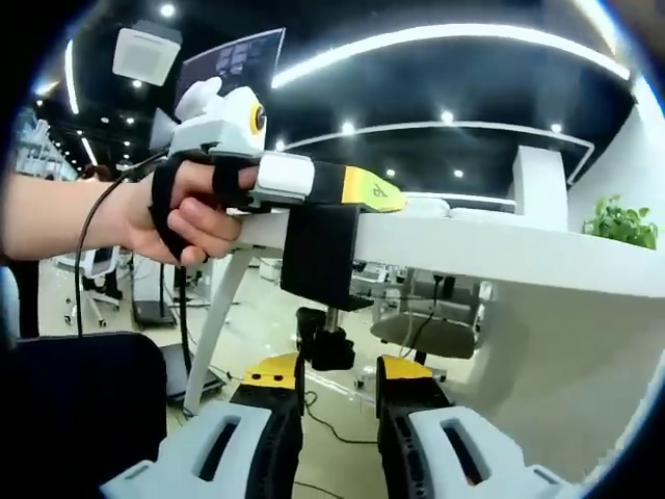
depth of pixel (x=328, y=231)
A) 11.4 cm B) 5.2 cm C) 7.7 cm D) 16.9 cm
A
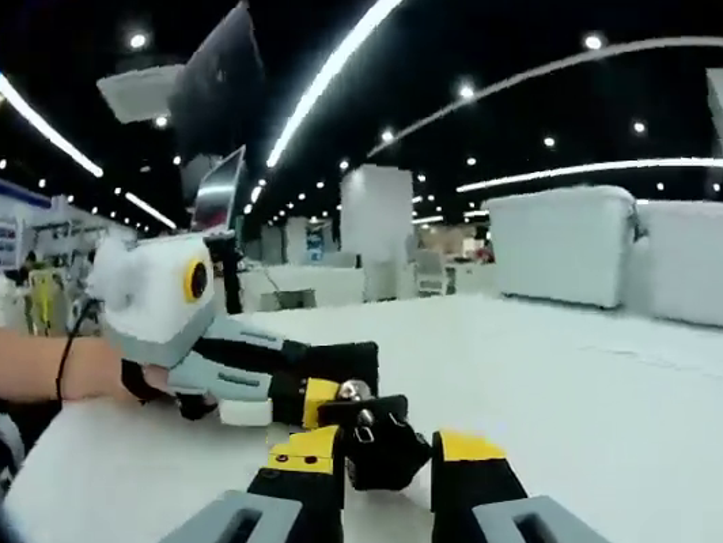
depth of pixel (x=400, y=316)
A) 447.5 cm B) 109.8 cm C) 221.7 cm D) 54.4 cm
D
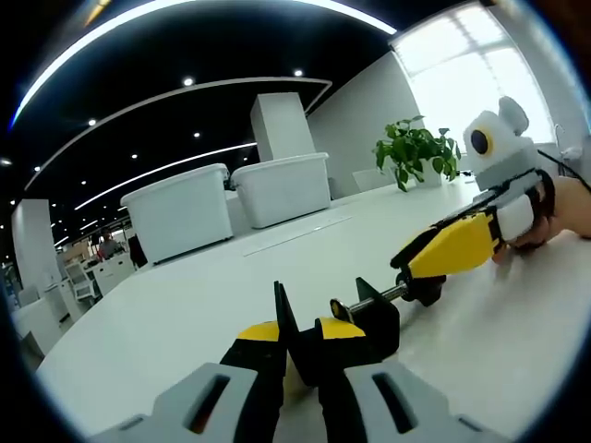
depth of pixel (x=182, y=332)
A) 9.3 cm B) 15.6 cm C) 5.5 cm D) 26.3 cm
B
